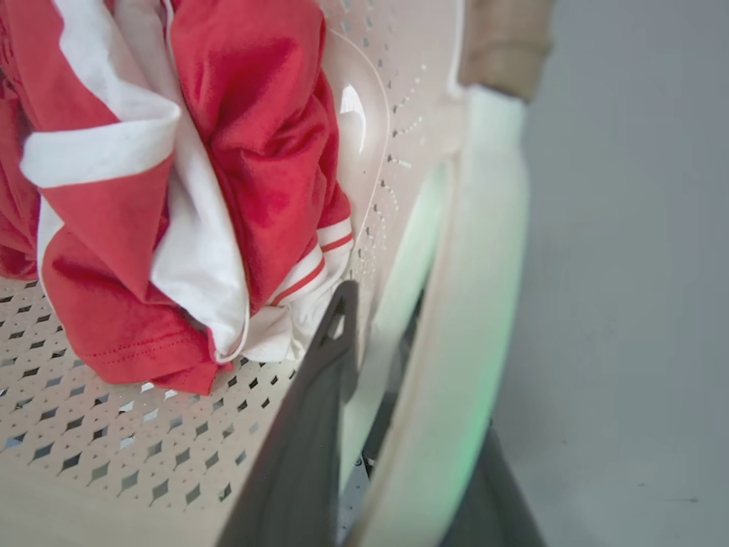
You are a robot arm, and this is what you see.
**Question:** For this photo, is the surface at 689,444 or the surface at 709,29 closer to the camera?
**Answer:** The surface at 709,29

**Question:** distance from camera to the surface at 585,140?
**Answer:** 374 millimetres

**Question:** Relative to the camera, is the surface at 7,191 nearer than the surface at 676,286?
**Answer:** Yes

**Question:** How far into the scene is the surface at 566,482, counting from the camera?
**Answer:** 414 millimetres

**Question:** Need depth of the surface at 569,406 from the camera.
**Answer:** 421 millimetres

